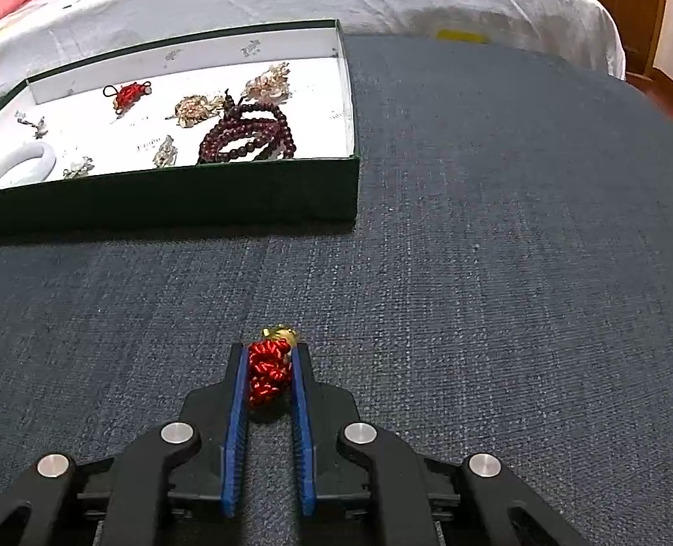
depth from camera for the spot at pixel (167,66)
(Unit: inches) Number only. 12.0
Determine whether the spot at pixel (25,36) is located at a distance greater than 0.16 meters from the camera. yes
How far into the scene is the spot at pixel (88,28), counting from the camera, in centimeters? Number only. 41.3
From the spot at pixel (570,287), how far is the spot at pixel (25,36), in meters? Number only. 0.742
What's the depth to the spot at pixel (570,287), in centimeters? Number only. 16.0
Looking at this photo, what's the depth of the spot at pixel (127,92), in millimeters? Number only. 271
